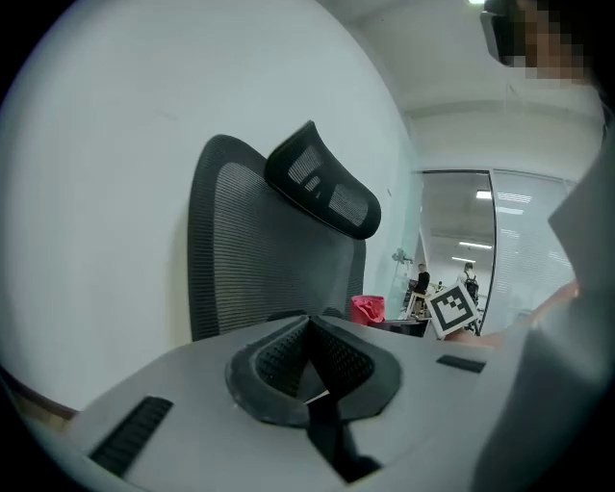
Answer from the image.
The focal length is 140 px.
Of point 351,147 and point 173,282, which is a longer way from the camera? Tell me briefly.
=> Farther: point 351,147
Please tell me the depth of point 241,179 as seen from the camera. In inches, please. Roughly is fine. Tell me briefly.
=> Estimated at 9 in.
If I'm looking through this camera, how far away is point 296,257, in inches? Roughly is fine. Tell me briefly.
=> About 11 in.
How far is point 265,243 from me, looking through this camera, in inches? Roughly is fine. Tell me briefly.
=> Looks like 9 in.
